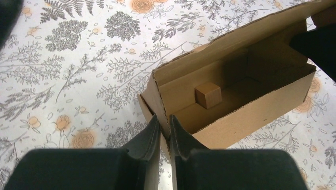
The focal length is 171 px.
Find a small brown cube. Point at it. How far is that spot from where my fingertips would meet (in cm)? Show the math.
Where the fingertips would meet: at (166, 118), depth ≈ 14.9 cm
Small brown cube: at (207, 95), depth ≈ 22.7 cm
Ahead = object depth - fingertip depth = 22.7 - 14.9 = 7.8 cm
Right of the fingertips ≈ 5.5 cm
Down from the fingertips ≈ -2.0 cm
Distance = √(ahead² + right² + down²) = √(7.8² + 5.5² + (-2.0)²) = 9.8 cm
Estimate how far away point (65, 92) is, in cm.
24.3
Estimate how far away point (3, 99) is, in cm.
23.2
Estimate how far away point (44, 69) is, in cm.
25.2
